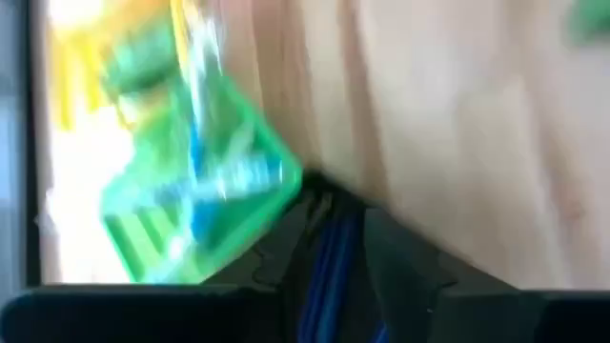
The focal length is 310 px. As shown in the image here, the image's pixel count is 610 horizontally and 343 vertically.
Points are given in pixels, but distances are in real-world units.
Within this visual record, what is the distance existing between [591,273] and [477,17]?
17.0 centimetres

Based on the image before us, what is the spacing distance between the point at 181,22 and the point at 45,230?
328 millimetres

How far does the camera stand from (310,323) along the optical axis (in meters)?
0.208

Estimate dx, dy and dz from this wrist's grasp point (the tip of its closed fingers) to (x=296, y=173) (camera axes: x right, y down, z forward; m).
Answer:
(-0.016, -0.020, 0.075)

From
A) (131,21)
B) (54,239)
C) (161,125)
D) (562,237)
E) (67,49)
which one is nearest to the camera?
(562,237)

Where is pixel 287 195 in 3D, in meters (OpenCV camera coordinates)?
(-0.012, 0.012, 0.187)

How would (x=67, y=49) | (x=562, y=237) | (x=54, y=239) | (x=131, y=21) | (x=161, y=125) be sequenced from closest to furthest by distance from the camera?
1. (x=562, y=237)
2. (x=161, y=125)
3. (x=131, y=21)
4. (x=67, y=49)
5. (x=54, y=239)

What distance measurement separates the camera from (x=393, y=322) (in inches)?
3.18

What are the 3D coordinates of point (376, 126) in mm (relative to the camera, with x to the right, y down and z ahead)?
(50, -36, 225)

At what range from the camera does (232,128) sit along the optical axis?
20.7 centimetres

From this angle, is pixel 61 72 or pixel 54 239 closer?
pixel 61 72

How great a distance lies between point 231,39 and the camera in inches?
11.00

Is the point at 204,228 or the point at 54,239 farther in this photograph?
the point at 54,239

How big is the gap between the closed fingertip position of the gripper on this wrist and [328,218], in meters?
0.100

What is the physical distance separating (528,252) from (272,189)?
0.530 ft

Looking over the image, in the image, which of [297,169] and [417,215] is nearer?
[297,169]

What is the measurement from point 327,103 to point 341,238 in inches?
4.10

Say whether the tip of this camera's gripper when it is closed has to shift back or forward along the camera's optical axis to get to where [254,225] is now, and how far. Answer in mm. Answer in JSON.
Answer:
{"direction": "forward", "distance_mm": 86}

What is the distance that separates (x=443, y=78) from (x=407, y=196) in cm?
8.4

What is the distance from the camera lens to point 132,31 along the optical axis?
0.260 meters

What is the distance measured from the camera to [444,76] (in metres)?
0.209

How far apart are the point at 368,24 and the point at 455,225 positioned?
0.517 ft

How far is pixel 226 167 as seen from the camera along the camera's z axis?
0.206 m

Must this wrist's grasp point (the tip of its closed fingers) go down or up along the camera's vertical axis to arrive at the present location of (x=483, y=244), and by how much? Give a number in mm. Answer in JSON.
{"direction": "down", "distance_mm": 25}

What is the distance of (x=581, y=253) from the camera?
0.581 ft

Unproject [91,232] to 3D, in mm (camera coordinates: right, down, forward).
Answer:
(-244, 65, 345)

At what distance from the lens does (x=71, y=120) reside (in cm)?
28.8
